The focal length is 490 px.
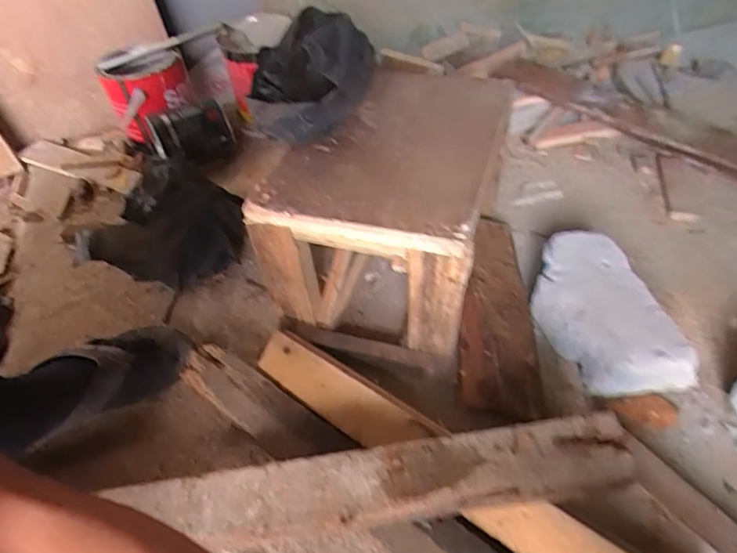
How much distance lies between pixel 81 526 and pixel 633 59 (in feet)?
4.247

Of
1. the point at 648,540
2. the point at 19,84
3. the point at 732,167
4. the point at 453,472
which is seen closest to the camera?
the point at 453,472

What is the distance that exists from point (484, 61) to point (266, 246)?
0.893 m

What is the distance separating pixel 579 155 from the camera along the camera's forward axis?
34.77 inches

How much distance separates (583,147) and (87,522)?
3.047 ft

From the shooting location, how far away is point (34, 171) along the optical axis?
3.070 ft

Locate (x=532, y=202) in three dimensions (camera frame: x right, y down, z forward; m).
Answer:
(0.273, -0.123, 0.811)

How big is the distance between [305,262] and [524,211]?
1.315 ft

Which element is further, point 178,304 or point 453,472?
point 178,304

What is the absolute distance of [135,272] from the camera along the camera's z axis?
24.08 inches

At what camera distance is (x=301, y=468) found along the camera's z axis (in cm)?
44.3

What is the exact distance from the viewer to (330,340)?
597 millimetres

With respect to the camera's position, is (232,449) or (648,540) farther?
(232,449)

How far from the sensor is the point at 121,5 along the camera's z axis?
0.912m

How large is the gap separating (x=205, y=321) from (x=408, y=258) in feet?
1.144

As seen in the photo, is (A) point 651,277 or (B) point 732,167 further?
(B) point 732,167

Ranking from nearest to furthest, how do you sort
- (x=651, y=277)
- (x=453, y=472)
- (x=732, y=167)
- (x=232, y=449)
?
(x=453, y=472)
(x=232, y=449)
(x=651, y=277)
(x=732, y=167)

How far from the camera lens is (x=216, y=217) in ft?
2.326

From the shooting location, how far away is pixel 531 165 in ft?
2.912

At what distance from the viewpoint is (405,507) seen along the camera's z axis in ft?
1.341

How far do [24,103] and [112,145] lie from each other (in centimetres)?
17.5

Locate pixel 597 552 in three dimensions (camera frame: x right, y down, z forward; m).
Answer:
(0.193, 0.232, 0.409)

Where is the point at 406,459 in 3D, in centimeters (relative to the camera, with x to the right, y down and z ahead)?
(3.3, 16.2, 43.1)
